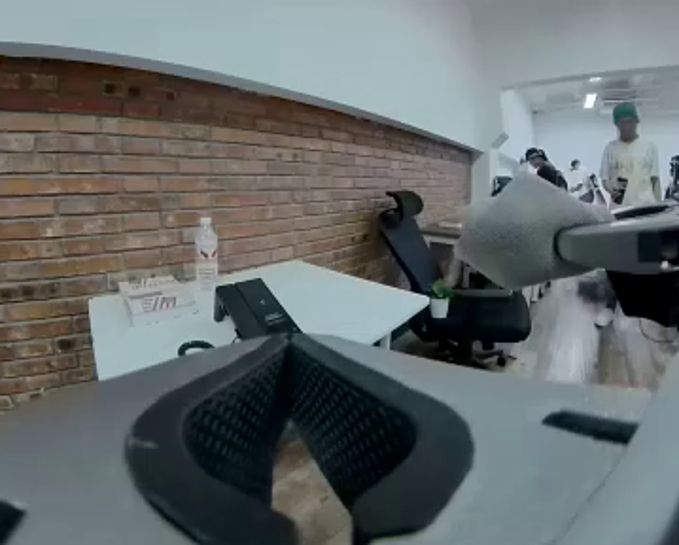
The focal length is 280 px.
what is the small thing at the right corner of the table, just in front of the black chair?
a small green plant in a white pot

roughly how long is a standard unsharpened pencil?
about 19 cm

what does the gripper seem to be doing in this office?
hovering near a desk, not holding anything

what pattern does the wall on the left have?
rows of reddish-brown bricks

Which is at less depth: the spot near (256, 305) or the surface at (420, 0)? Use a full sentence.
Of the spot near (256, 305) and the surface at (420, 0), the camera is closer to the spot near (256, 305).

